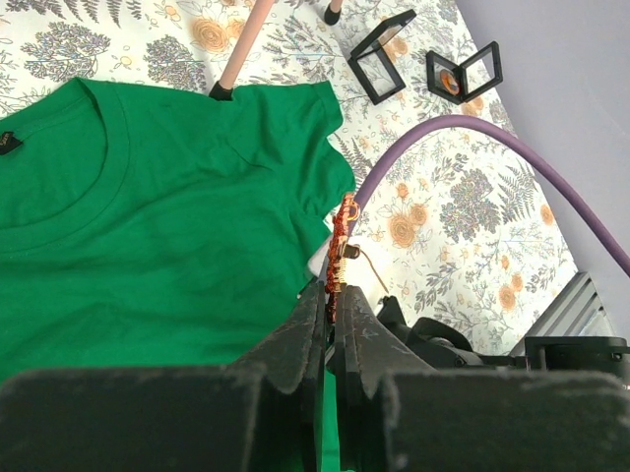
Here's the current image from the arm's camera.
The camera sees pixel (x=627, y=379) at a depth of 21.9cm.
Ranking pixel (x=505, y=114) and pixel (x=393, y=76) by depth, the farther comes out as pixel (x=505, y=114).
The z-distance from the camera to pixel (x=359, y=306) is 11.4cm.
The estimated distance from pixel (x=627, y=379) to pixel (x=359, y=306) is 20.0cm.
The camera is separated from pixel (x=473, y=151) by 66.0cm.
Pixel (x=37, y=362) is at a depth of 30.9cm.
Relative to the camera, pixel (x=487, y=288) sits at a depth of 60.0cm.
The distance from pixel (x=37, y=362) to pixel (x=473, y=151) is 61.3cm.
